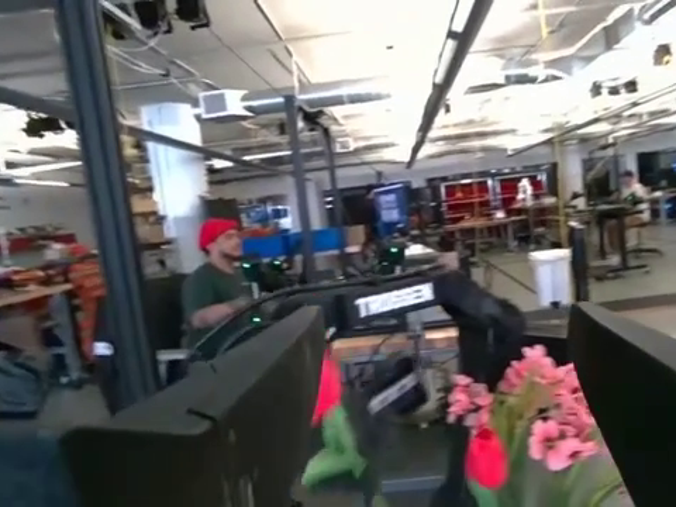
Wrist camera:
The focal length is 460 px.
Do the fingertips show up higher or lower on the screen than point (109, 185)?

lower

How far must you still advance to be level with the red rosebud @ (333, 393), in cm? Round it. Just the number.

22

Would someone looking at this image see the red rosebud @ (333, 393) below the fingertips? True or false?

true

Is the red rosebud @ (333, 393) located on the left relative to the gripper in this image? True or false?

true

